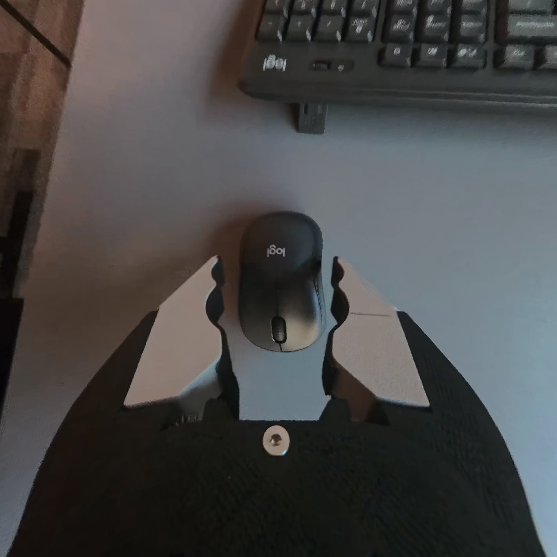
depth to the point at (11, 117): 124.1 centimeters
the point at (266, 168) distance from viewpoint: 18.9 centimeters
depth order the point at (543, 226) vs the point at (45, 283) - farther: the point at (45, 283)
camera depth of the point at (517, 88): 13.5 centimeters
